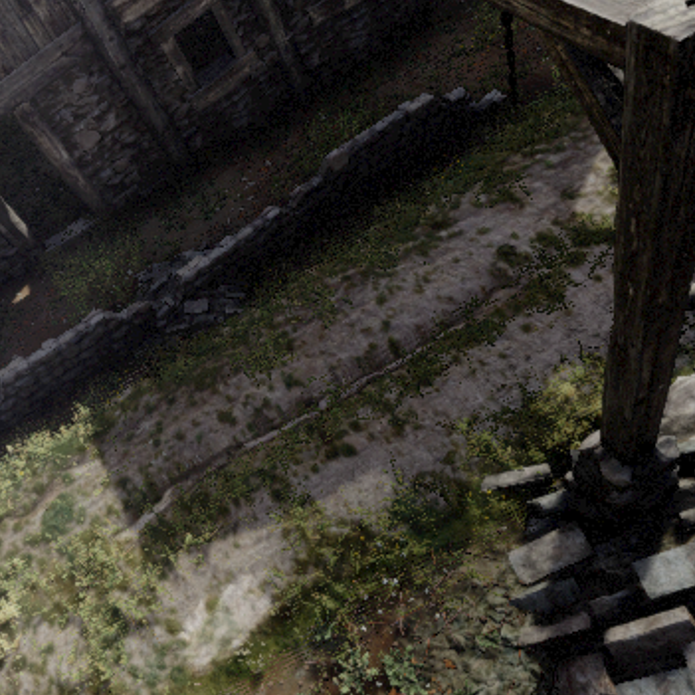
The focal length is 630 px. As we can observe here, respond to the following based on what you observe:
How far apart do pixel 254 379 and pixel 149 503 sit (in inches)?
85.3

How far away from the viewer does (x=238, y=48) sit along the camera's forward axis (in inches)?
449

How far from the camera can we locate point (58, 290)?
10.7 metres

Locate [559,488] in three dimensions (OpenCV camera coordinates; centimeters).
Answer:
(211, 147, 671)

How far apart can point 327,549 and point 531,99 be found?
7.75m

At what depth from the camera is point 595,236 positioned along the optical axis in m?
8.57

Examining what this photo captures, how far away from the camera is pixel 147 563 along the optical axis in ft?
22.7

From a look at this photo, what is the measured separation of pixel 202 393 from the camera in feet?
27.7

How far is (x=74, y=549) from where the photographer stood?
23.7 feet

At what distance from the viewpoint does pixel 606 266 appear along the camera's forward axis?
27.4ft

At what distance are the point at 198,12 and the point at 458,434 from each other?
7970 millimetres

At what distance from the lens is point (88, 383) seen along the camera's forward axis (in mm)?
9208

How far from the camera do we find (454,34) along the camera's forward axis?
1268 centimetres

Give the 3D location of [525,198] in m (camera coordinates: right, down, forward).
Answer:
(2.27, -1.86, 9.39)

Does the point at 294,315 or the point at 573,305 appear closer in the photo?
the point at 573,305

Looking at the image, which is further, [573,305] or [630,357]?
[573,305]

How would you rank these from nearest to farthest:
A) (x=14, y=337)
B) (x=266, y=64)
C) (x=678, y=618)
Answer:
(x=678, y=618), (x=14, y=337), (x=266, y=64)

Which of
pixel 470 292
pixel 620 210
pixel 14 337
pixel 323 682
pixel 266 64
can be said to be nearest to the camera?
pixel 620 210

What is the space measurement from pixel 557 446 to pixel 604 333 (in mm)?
1483

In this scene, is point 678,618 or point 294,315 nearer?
point 678,618

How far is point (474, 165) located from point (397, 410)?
13.9ft

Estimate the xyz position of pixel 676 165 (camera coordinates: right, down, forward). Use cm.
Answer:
(142, -76, 328)

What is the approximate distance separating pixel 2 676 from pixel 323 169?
8.02 meters
